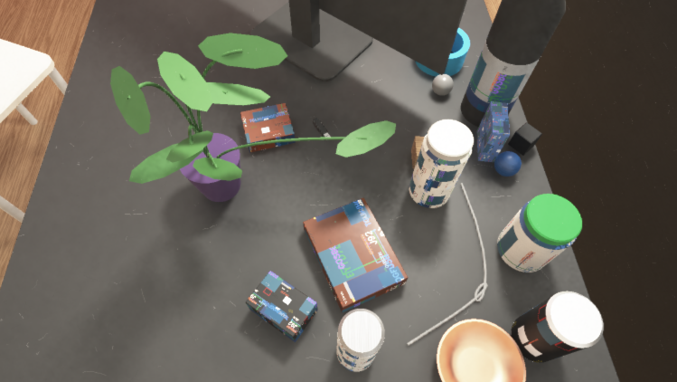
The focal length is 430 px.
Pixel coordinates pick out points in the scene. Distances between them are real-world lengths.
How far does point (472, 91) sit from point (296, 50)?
362 millimetres

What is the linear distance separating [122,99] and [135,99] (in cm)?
2.3

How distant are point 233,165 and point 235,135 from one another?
0.212 meters

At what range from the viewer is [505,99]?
0.726 m

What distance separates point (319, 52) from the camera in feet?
2.859

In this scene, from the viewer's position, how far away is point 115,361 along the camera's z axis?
58.3cm

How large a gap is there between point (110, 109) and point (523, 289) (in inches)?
30.94

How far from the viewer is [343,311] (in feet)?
2.033

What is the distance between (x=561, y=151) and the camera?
1180 millimetres

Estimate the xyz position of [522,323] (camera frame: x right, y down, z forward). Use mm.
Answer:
(246, 177, 571)

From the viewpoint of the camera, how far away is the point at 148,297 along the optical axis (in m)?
0.628

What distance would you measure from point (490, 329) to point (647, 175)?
0.554 meters

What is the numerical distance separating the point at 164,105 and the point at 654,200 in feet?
3.228

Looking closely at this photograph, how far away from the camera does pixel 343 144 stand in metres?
0.601

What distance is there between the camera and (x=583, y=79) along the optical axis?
3.514 feet

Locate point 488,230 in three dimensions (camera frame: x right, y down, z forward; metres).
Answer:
(0.242, 0.063, 0.691)

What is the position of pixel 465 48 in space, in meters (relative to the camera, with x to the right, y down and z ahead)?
(0.247, -0.275, 0.830)

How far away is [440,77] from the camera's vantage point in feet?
2.639
